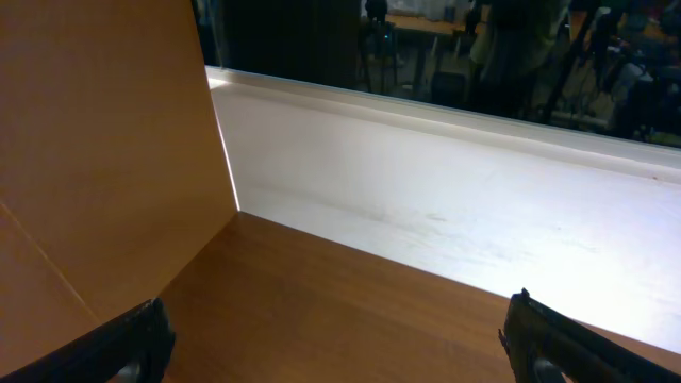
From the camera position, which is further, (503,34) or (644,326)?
(644,326)

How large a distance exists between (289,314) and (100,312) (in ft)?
1.16

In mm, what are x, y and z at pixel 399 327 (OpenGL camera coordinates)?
(123, -278, -712)

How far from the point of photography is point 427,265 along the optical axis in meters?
0.81

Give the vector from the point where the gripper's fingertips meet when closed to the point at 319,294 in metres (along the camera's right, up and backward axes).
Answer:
(-0.044, -0.193, -0.679)

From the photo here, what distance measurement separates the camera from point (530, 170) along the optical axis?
579 millimetres

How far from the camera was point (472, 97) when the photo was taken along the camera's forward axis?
2.007ft

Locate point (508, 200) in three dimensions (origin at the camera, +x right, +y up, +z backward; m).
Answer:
(0.307, -0.014, -0.629)

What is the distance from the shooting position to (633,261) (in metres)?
0.60

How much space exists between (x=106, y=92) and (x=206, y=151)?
0.28m

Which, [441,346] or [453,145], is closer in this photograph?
[453,145]

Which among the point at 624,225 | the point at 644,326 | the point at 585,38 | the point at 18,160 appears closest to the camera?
the point at 18,160

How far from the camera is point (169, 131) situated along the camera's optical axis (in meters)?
0.68

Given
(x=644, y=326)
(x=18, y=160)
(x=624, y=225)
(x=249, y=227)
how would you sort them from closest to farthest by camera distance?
1. (x=18, y=160)
2. (x=624, y=225)
3. (x=644, y=326)
4. (x=249, y=227)

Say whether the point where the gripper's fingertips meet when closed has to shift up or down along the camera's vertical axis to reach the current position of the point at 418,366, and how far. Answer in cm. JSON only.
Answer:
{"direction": "down", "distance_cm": 29.5}

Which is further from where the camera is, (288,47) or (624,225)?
(288,47)

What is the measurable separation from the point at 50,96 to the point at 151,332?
0.53m

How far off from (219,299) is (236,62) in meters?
0.53

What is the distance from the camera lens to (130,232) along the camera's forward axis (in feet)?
2.13

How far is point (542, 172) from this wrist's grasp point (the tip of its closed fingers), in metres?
0.59

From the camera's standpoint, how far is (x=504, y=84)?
58.0 cm

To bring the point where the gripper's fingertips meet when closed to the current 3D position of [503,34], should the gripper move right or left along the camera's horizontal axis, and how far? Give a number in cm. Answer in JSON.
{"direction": "right", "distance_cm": 26.2}

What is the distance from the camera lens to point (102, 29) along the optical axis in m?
0.50

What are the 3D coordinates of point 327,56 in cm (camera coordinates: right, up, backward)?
(-2.5, 26.7, -67.8)

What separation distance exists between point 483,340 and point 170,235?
695 mm

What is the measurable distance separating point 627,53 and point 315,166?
561mm

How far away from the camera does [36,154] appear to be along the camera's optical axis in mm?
463
